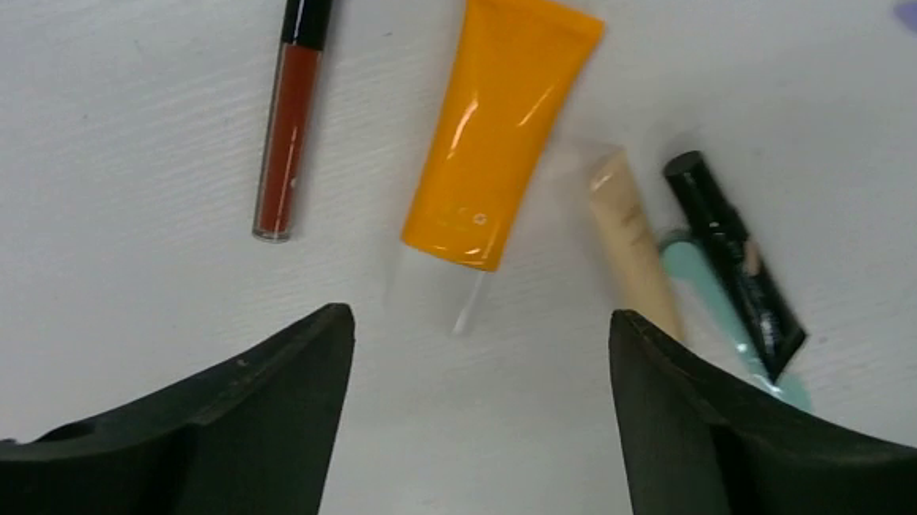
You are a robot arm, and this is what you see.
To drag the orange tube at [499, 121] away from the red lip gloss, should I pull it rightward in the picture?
yes
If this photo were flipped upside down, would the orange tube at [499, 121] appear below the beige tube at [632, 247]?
yes
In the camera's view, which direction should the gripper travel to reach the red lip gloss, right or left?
left
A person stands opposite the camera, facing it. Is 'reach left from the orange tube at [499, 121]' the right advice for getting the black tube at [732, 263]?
yes
